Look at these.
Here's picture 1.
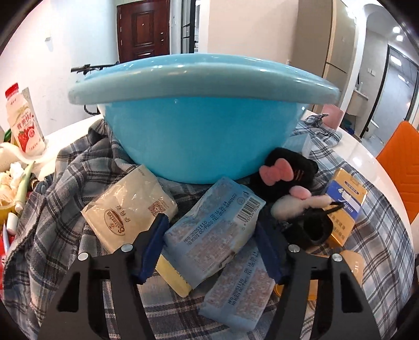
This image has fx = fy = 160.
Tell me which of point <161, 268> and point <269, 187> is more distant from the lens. point <269, 187>
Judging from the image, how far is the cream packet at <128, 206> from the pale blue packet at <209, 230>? roughly 3in
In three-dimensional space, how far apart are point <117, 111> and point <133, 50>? roughly 154in
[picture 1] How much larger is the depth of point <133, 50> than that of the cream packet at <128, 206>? roughly 91in
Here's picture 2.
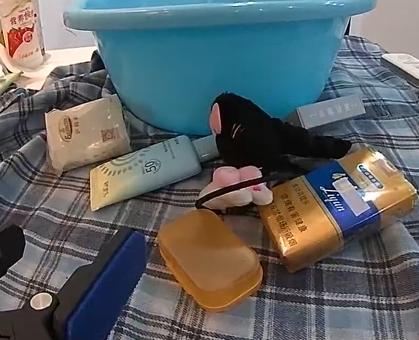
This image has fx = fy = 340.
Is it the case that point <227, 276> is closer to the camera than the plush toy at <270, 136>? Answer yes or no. yes
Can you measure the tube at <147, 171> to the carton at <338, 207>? roughly 5in
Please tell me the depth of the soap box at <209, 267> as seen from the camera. roughly 7in
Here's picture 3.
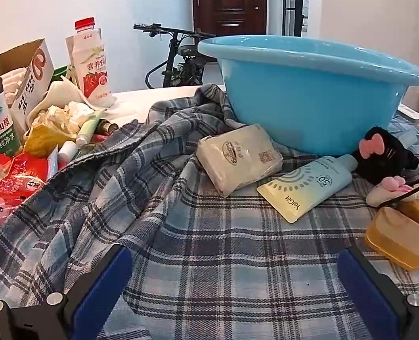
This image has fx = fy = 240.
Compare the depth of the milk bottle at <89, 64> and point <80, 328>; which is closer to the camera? point <80, 328>
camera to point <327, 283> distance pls roughly 6in
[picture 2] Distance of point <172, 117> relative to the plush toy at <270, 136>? roughly 4in
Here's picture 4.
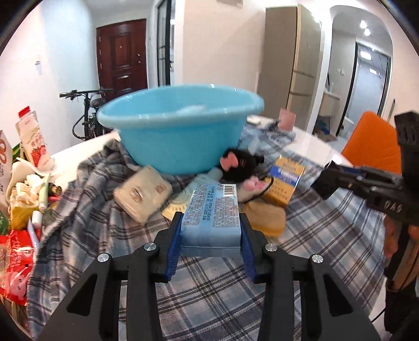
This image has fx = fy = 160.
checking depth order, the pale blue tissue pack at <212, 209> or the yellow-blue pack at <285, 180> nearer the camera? the pale blue tissue pack
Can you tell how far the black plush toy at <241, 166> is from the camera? roughly 9in
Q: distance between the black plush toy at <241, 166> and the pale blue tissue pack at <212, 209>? roughly 5in
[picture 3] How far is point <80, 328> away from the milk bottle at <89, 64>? roughly 18in
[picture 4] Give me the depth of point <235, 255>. roughly 4in
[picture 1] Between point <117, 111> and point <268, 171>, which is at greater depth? point <268, 171>
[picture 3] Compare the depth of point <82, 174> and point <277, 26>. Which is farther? point <277, 26>
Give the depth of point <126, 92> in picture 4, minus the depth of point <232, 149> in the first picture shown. 117in
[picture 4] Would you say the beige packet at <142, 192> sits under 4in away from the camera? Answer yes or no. no
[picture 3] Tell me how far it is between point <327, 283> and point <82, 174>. roughly 9in
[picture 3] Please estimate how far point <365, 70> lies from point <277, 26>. roughly 131in
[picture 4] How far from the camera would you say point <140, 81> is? roughly 121in
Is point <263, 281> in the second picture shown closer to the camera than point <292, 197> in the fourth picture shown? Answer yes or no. yes
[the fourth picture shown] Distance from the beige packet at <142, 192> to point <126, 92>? roughly 155in
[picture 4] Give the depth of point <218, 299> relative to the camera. roughly 5in
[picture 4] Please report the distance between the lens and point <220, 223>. roughly 4in
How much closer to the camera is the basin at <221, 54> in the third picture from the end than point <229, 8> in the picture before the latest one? 118in
